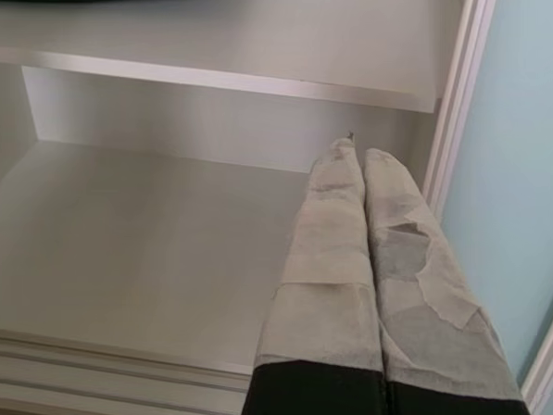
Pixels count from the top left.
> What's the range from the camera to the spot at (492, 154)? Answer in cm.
52cm
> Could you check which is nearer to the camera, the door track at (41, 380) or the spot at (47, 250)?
the door track at (41, 380)
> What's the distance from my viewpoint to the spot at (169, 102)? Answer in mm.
1116mm
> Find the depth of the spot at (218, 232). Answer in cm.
103cm
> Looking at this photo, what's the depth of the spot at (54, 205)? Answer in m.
1.07m
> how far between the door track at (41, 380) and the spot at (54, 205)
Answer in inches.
14in
